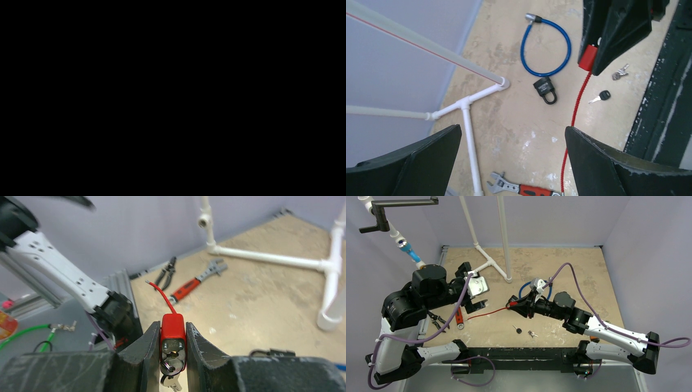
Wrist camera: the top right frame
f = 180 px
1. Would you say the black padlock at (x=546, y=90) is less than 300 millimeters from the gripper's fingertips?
no
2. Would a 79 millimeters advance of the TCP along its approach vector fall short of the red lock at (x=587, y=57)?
yes
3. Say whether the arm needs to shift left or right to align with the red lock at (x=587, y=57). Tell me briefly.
right
